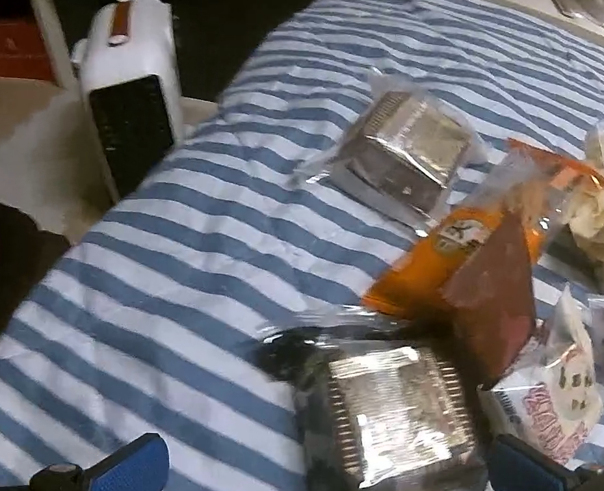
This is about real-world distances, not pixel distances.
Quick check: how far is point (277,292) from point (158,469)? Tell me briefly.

Going straight from point (277,292) to point (158,469) covers 10 centimeters.

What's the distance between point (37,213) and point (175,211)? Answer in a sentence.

The vector from point (37,213) to point (175,211) has a length of 49 centimeters.

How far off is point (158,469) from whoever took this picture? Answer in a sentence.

From the look of it, point (158,469) is 12 centimeters from the camera.

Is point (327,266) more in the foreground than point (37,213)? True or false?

true

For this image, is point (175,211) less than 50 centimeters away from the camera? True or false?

true

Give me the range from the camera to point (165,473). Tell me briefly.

The z-distance from the camera to point (165,473) is 13 centimeters.

